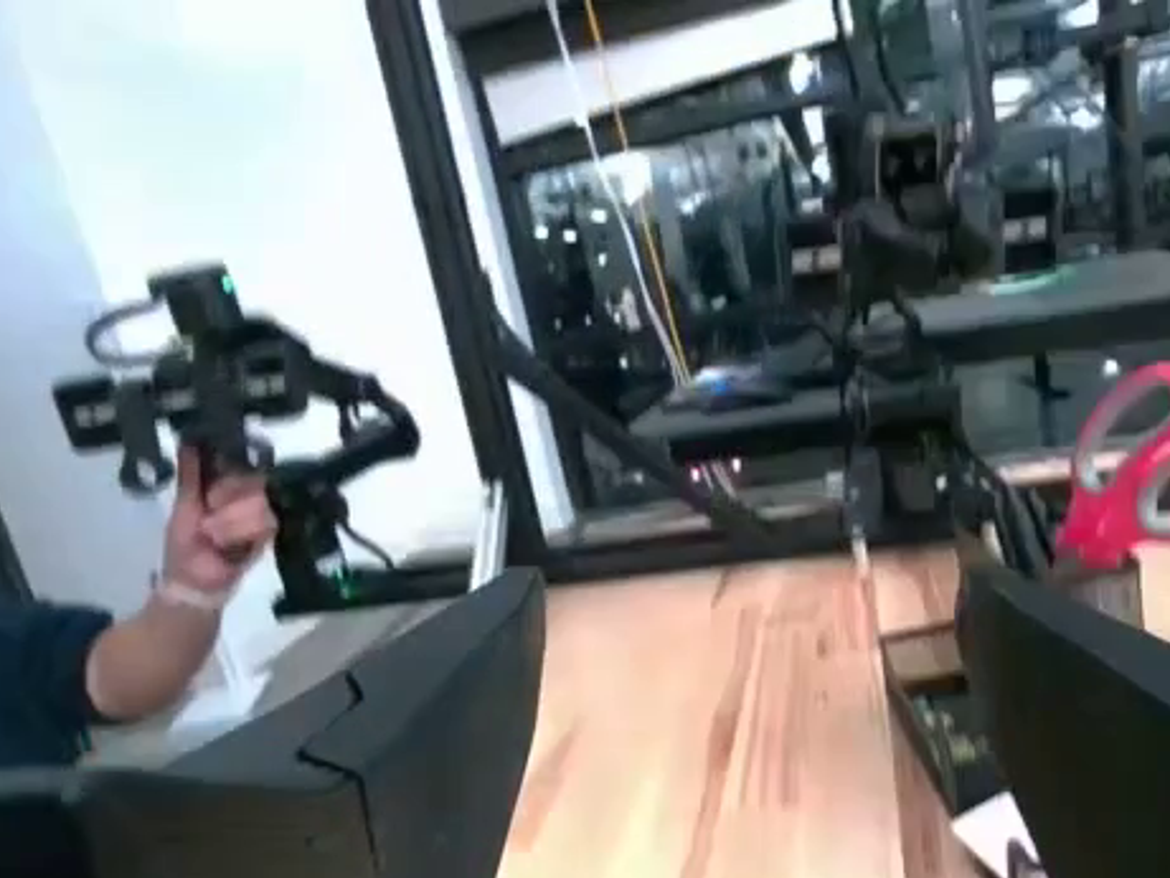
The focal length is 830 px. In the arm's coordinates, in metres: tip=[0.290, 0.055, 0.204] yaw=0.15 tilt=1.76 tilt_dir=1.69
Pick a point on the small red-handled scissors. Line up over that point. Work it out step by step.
Small red-handled scissors: at (1117, 518)
Going straight down, the gripper lands: below the picture
Offset right in the picture ≈ 0.175 m
Offset up in the picture ≈ 0.260 m
Picture right, in the arm's axes = (cos(yaw), sin(yaw)) = (cos(0.15), sin(0.15)) = (0.989, 0.149)
Picture up, in the arm's axes = (-sin(yaw), cos(yaw)) = (-0.149, 0.989)
Move = offset right · picture right + offset up · picture up = 0.175 · (0.989, 0.149) + 0.260 · (-0.149, 0.989) = (0.134, 0.283) m
Target = tip + move = (0.290, 0.055) + (0.134, 0.283) = (0.424, 0.338) m
Distance to move = √(0.134² + 0.283²) = 0.313 m
Lined up before moving (within 0.02 m)? 0.313 ≥ 0.02, so no
